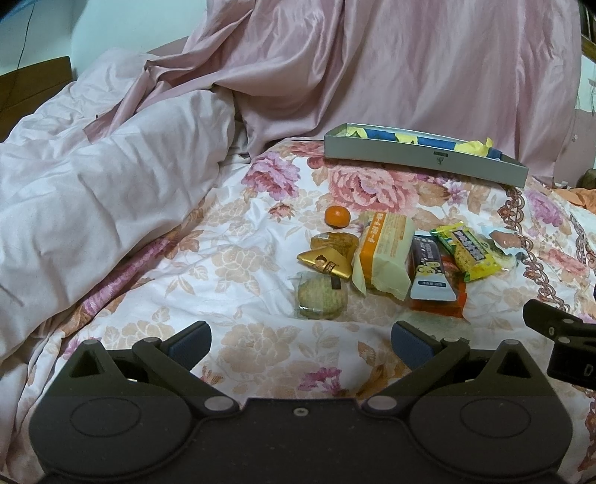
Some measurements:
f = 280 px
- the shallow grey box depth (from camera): 33.7 cm
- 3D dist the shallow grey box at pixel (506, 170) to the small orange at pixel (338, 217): 28.8 cm
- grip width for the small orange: 3.7 cm
